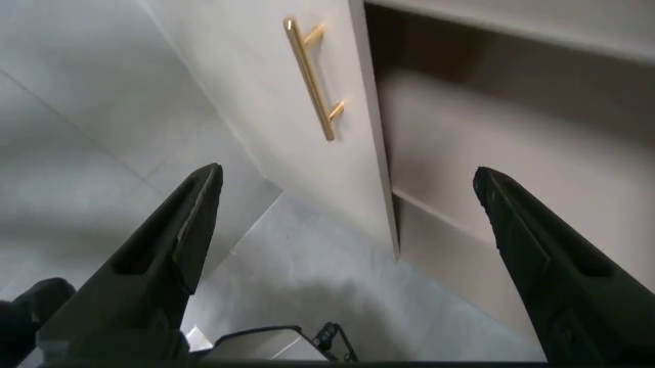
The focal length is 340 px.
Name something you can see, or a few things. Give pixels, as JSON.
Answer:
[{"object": "gold handle", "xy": [310, 76]}]

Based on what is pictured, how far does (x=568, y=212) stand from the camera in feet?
1.395

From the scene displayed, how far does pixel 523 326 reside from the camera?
2.102 feet
